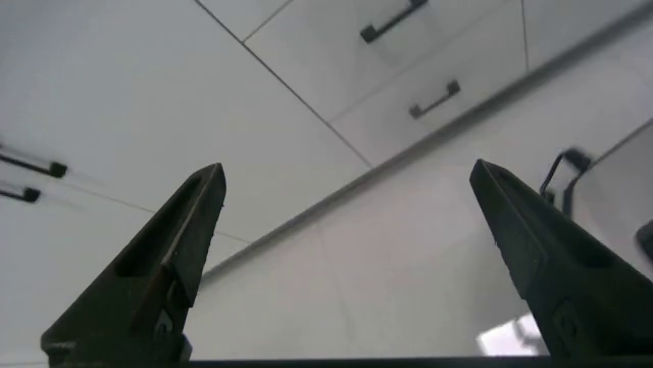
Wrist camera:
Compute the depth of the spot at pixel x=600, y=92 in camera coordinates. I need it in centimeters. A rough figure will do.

71 centimeters.

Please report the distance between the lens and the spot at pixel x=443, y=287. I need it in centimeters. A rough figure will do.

72 centimeters.

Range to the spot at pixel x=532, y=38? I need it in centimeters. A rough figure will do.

59 centimeters.

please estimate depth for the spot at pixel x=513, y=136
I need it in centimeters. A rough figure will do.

76 centimeters.

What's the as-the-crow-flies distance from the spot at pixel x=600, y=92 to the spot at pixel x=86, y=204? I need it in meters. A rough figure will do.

1.06 meters.

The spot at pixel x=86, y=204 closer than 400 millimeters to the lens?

No.

